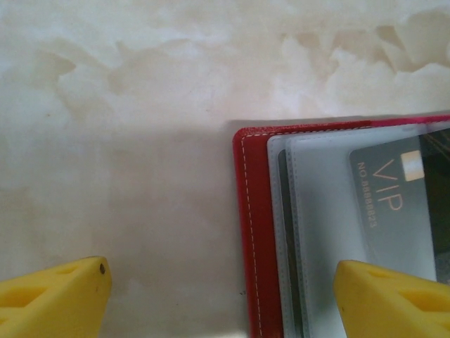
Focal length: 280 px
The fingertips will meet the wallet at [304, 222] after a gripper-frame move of 3.0 cm to the right, 1.0 cm up and 1.5 cm forward.
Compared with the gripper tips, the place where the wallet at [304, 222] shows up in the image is higher.
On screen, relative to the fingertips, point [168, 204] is higher.
